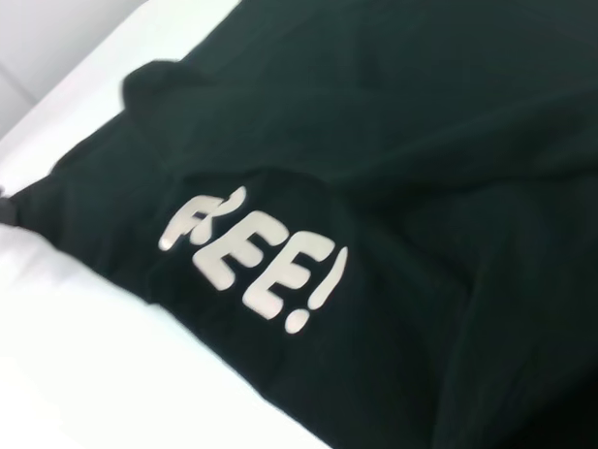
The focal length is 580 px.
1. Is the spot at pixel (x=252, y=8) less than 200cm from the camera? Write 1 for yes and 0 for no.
1
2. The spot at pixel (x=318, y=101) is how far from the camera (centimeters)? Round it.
~42cm
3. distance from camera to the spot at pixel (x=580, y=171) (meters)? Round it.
~0.28m
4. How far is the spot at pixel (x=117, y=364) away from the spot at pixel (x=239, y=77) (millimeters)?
~276mm
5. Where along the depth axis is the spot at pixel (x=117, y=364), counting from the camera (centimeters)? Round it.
~34cm
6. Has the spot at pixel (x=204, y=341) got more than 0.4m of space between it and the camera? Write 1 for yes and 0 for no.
0
